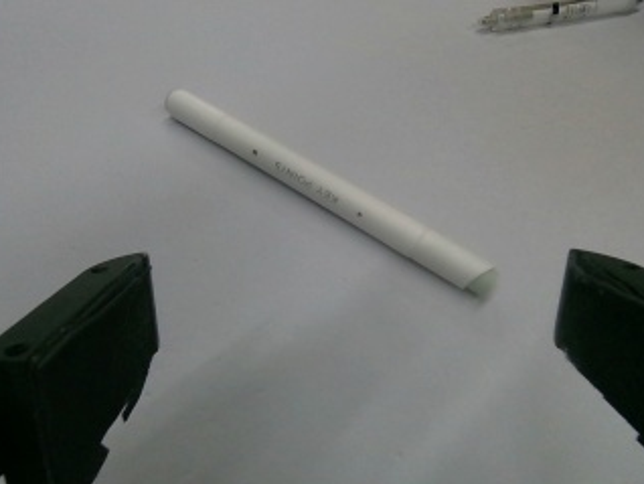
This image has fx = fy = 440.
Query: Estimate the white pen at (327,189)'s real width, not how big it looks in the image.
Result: roughly 1.3 cm
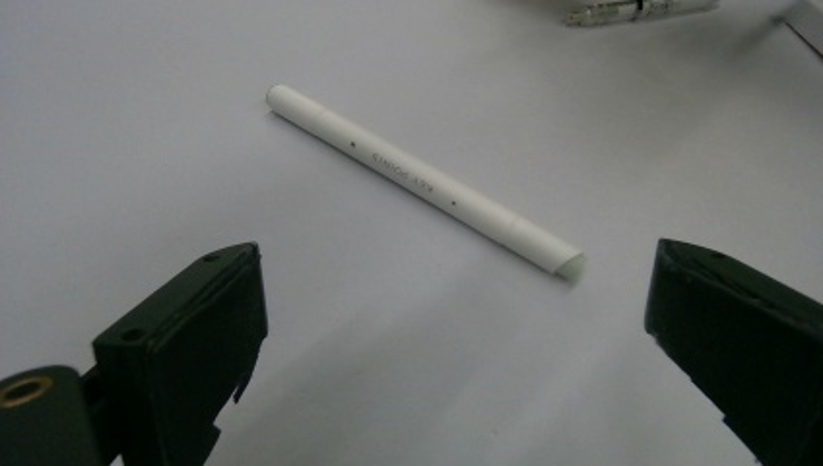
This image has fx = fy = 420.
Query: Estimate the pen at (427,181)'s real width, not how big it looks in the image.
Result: roughly 1.3 cm
